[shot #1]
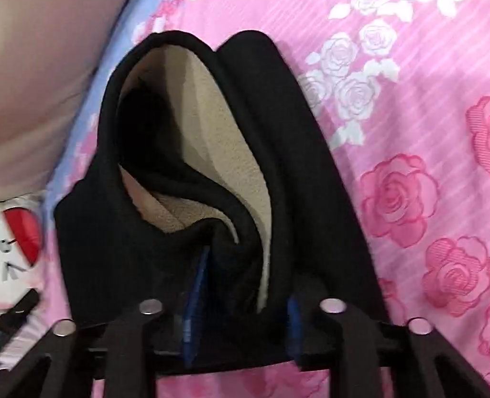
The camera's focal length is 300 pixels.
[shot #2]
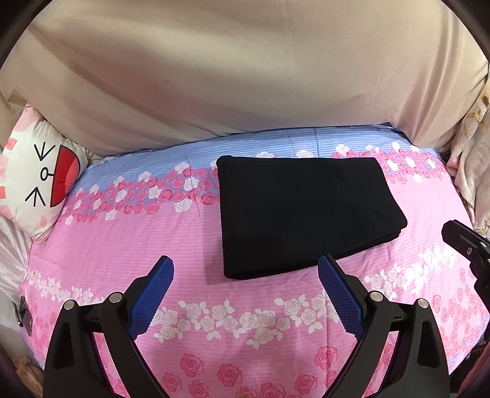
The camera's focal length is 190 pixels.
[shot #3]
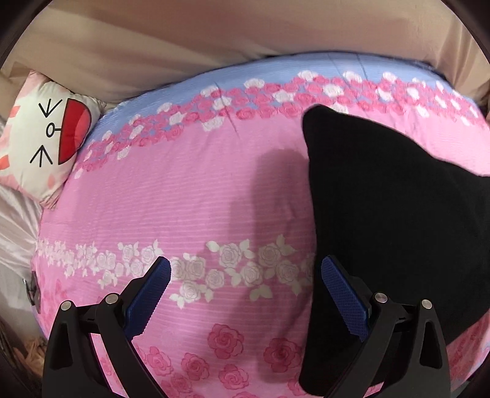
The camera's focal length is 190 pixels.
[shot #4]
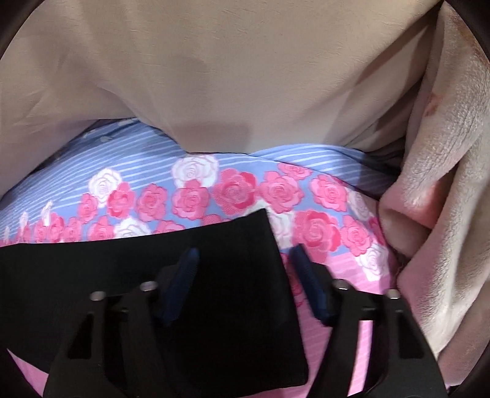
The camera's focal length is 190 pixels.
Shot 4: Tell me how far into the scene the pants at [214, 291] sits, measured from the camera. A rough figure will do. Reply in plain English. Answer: Looks like 5in.
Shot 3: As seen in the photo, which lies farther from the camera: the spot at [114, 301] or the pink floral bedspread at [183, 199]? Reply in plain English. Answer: It's the pink floral bedspread at [183, 199].
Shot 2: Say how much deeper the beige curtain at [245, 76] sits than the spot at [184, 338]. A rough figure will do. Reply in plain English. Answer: It's 2in farther away.
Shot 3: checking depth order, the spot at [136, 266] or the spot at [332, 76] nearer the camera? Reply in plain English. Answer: The spot at [136, 266] is in front.
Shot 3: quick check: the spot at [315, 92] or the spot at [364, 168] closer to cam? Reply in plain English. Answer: Closer: the spot at [364, 168]
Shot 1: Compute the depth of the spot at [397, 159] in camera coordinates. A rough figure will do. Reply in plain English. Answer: Roughly 5in.
